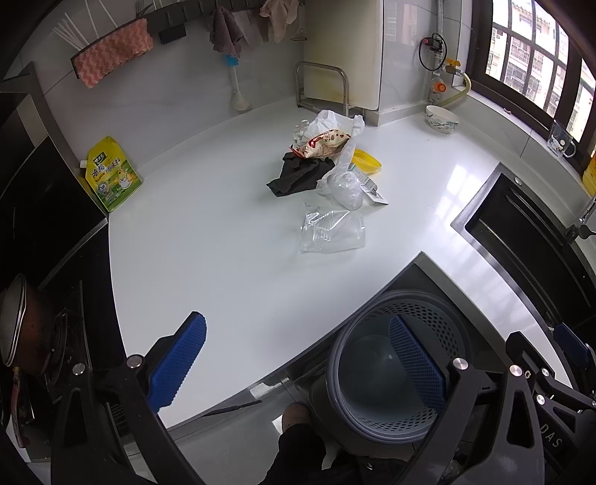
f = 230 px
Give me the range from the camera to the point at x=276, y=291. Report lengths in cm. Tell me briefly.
Around 31.0 cm.
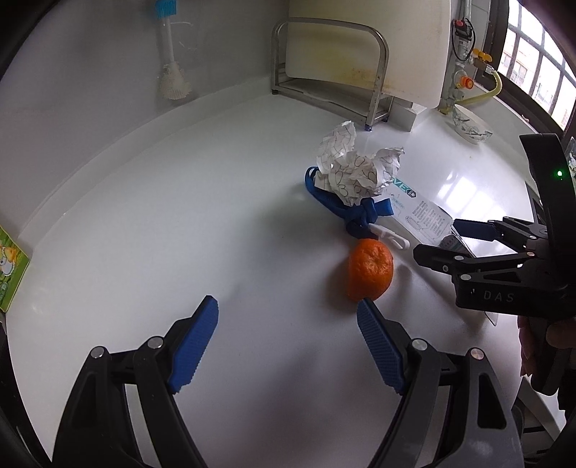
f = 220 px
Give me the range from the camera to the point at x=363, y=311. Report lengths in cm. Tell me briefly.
Around 10.6 cm.
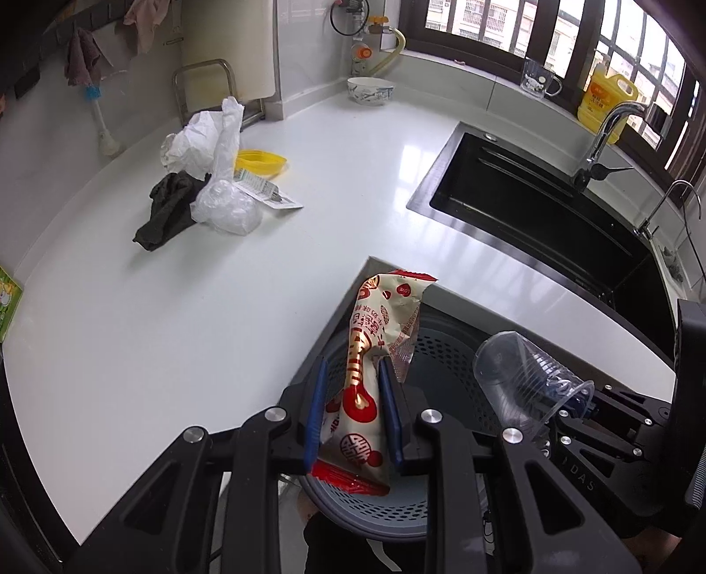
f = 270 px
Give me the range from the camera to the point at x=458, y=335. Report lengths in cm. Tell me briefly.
Around 30.9 cm.
